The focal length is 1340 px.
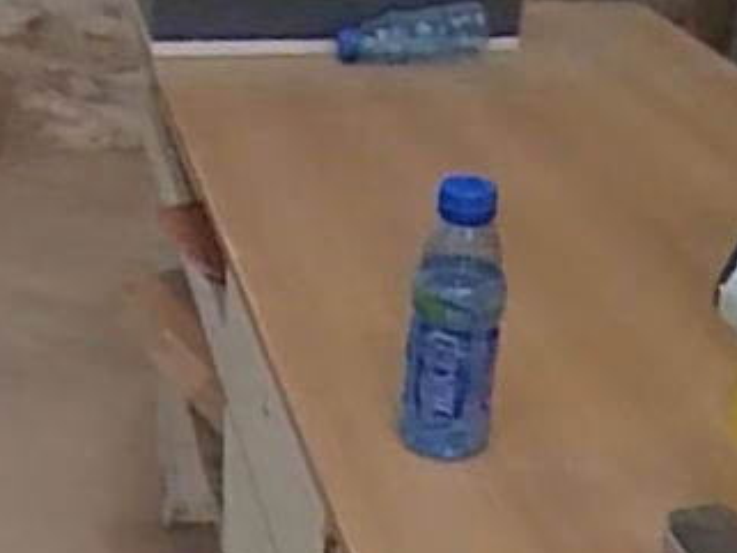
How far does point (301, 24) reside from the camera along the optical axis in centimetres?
196.7

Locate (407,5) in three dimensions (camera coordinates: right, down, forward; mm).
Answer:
(60, -412, 2058)

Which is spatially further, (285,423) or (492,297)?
(285,423)

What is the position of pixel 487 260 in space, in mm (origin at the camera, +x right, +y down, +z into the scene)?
(87, -12, 978)

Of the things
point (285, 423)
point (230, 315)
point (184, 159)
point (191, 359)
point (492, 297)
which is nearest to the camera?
point (492, 297)

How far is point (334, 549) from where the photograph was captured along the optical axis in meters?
1.023

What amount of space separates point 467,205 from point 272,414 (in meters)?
0.351

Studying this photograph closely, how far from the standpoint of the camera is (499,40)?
217.8 centimetres

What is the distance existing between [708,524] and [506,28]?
150.1 centimetres

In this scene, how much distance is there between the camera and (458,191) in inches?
36.36

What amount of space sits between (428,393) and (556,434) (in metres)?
0.244

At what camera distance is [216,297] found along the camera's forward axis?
61.69 inches

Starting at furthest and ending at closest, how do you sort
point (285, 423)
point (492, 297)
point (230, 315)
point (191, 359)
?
point (191, 359) > point (230, 315) > point (285, 423) > point (492, 297)

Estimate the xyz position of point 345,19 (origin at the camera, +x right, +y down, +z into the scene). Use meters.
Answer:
(-0.034, -0.387, 2.043)

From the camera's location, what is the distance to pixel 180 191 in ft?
6.240

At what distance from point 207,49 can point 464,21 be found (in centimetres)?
45.3

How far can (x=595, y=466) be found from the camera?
118.5 cm

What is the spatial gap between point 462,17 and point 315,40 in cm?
30.1

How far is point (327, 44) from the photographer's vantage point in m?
2.060

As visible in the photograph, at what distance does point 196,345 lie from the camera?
2046 mm

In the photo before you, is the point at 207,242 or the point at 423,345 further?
the point at 207,242

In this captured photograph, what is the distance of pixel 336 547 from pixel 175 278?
147.3 cm
